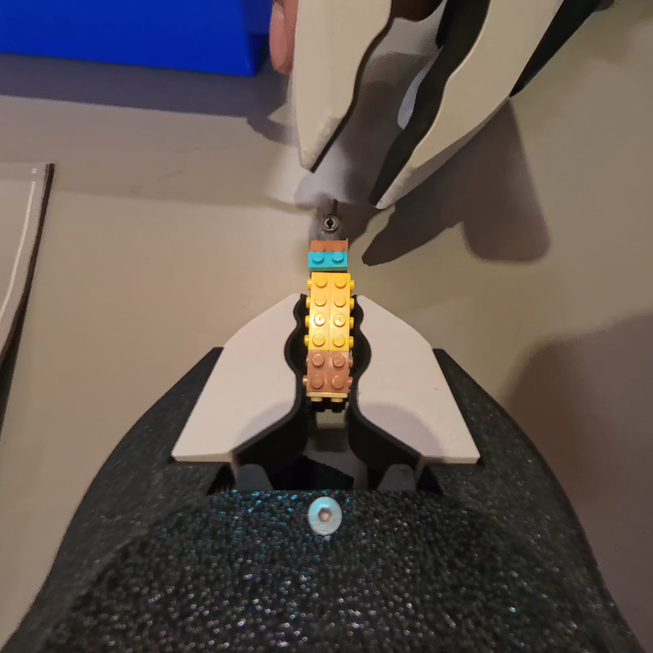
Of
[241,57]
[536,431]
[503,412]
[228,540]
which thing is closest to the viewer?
[228,540]

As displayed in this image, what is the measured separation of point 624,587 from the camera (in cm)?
12.4

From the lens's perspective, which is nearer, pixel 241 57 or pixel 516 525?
pixel 516 525

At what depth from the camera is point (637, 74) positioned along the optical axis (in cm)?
18.2

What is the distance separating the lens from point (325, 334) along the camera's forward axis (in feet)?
0.36

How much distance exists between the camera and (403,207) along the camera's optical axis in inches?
6.31

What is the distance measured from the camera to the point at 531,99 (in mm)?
177

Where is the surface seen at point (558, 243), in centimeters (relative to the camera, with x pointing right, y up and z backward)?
(13.1, 4.7, -15.7)

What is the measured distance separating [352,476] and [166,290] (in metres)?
0.13

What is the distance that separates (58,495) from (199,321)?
0.10 m

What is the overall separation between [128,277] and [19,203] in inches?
2.94

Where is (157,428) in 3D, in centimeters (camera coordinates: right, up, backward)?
(-4.0, -2.4, -6.8)

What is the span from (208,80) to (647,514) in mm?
330

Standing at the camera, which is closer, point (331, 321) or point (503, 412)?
point (503, 412)

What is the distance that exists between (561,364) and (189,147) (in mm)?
237

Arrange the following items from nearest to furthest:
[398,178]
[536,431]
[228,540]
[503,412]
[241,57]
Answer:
[228,540], [503,412], [398,178], [536,431], [241,57]

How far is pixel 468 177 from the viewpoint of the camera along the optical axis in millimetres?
165

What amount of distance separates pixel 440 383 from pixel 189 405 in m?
0.07

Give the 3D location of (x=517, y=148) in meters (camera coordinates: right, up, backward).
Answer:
(0.117, 0.109, -0.169)

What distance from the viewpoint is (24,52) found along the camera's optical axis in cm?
17.1

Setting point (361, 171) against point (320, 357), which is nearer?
point (320, 357)

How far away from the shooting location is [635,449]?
0.445 ft

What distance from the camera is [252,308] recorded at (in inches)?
5.77
